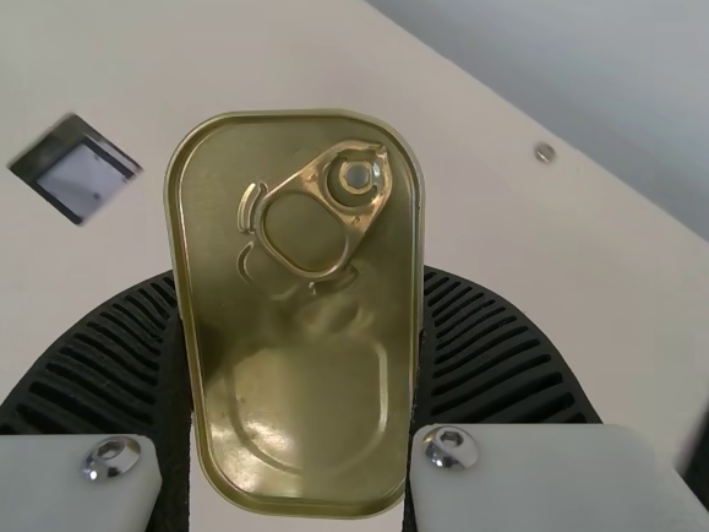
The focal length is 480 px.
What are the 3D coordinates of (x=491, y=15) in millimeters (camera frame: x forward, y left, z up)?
(346, -98, 179)

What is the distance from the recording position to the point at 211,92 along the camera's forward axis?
1.042ft

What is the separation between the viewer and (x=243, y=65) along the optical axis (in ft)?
1.072

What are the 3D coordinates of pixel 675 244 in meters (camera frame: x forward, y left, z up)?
(0.322, -0.213, 0.014)

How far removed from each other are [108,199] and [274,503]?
0.797 feet

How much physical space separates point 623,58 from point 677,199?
117 millimetres

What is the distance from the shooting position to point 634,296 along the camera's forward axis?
1.006ft

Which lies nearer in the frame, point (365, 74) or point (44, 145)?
point (44, 145)

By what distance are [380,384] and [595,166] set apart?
30.0 cm

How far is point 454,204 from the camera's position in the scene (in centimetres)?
31.2

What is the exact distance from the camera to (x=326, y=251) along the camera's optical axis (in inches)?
3.74

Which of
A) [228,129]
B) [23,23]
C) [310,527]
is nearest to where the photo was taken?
[228,129]

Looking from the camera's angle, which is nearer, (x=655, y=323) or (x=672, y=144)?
(x=655, y=323)

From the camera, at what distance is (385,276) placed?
0.096 m

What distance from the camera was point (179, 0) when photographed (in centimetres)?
33.8

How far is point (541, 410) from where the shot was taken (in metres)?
0.076

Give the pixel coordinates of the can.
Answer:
(299, 313)
